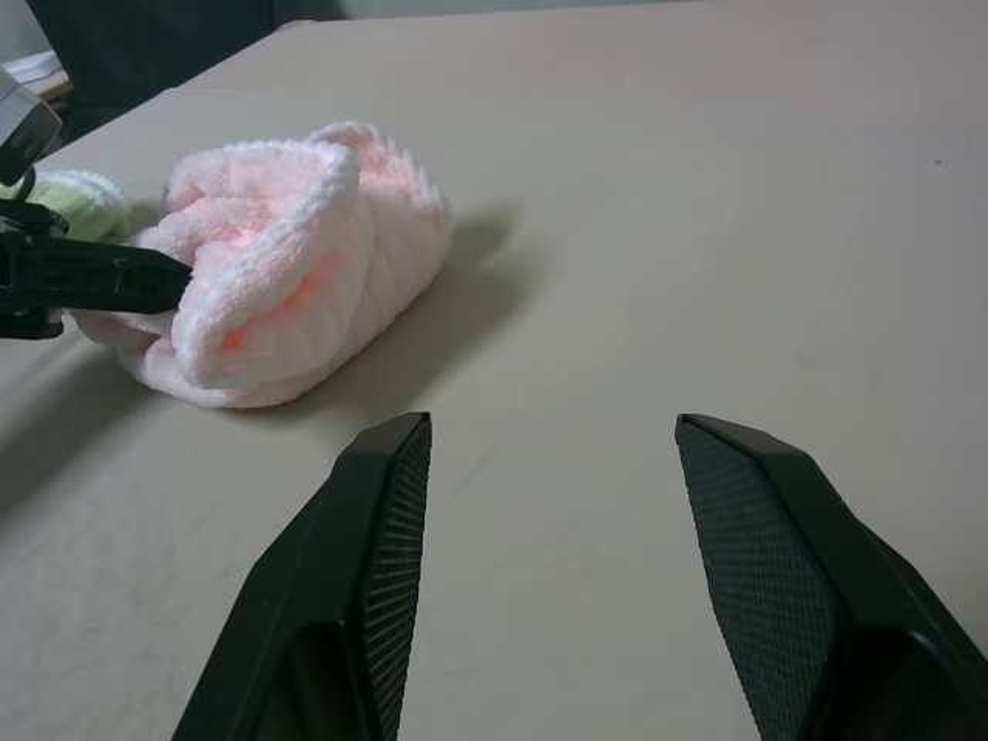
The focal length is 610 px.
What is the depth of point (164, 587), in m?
0.21
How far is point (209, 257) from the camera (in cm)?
25.7
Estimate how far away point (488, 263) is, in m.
0.30
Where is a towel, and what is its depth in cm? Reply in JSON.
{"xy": [311, 238], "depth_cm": 22.0}
